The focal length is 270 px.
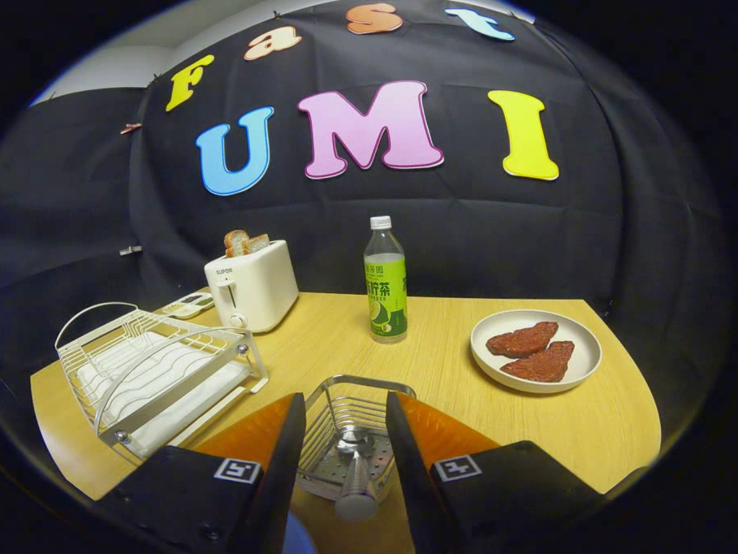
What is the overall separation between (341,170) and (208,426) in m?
0.65

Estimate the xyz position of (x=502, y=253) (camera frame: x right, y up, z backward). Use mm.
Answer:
(333, 69, -600)

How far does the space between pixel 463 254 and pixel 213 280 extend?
55.7 cm

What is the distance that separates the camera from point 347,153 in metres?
0.60

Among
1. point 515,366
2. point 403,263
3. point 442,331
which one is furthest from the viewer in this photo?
point 442,331

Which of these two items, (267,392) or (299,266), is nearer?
(267,392)

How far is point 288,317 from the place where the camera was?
0.56 meters

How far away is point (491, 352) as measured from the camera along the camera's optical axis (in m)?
0.34

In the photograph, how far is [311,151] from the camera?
0.61m

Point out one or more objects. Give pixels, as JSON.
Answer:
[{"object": "spoon", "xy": [354, 467]}]

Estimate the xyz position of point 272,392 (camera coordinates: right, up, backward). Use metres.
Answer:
(-0.129, -0.179, -0.310)

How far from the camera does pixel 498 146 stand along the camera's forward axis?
51.4 centimetres

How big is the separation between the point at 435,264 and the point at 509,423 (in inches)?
19.07

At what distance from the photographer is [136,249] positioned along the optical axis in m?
0.80

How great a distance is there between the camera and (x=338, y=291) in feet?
2.39

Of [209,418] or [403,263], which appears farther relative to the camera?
[403,263]

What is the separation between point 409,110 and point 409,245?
400mm

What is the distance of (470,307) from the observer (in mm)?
502
